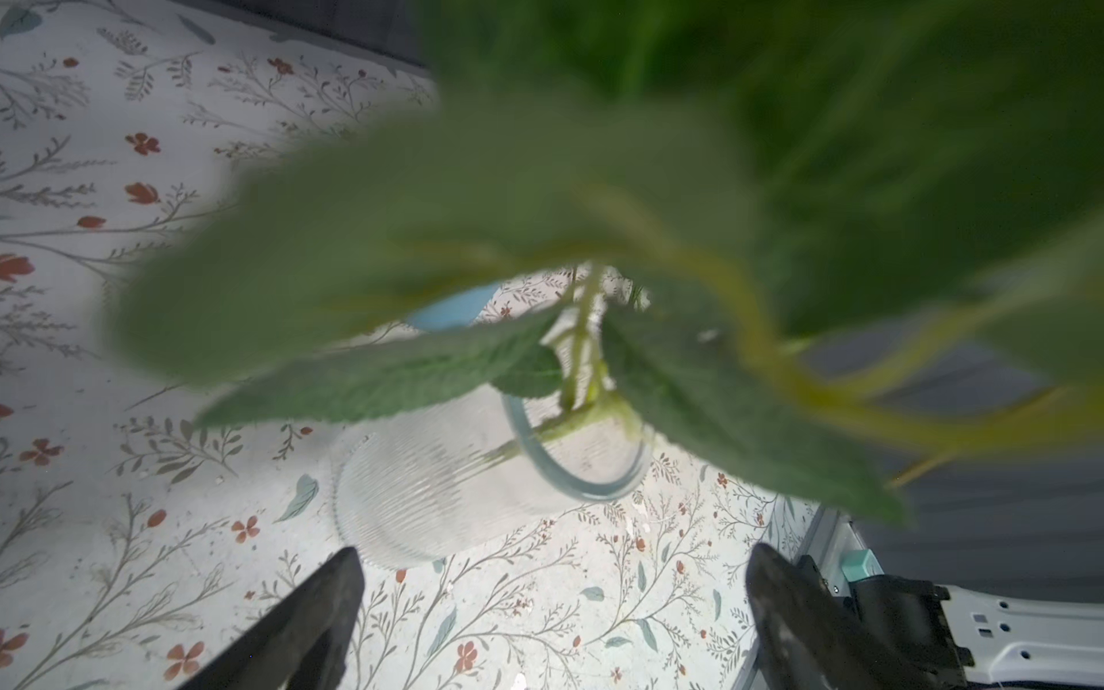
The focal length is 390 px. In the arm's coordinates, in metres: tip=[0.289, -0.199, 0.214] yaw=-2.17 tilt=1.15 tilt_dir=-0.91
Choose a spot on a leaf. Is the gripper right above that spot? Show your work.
Leaf: at (305, 487)
Where the gripper would land: (360, 601)
Offset right in the image ≈ -0.047 m
Offset up in the image ≈ 0.056 m
Image right, in the arm's axes = (cos(yaw), sin(yaw)) = (cos(-2.17), sin(-2.17)) = (-0.564, -0.826)
Image up, in the arm's axes = (-sin(yaw), cos(yaw)) = (0.826, -0.564)
Move = offset right * image right + offset up * image up = -0.047 * (-0.564, -0.826) + 0.056 * (0.826, -0.564) = (0.073, 0.007) m
New position = tip + move = (0.289, -0.199) + (0.073, 0.007) = (0.362, -0.192) m
Length of the move = sqrt(0.073^2 + 0.007^2) = 0.073 m
Lined up (within 0.02 m)? 0.073 >= 0.02, so no
